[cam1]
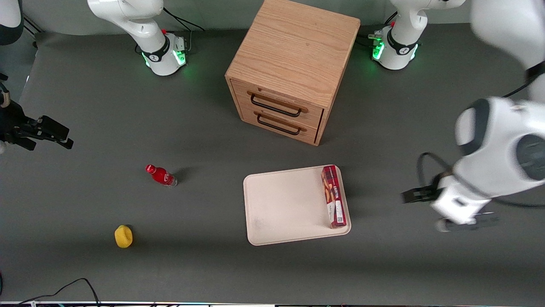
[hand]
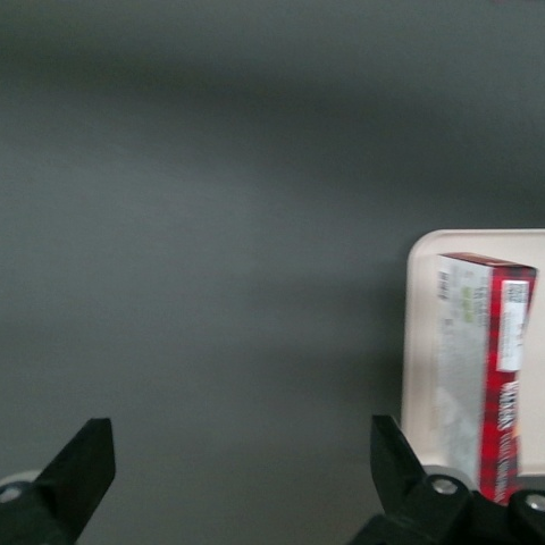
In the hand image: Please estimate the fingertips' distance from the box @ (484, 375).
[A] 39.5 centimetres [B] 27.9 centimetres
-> B
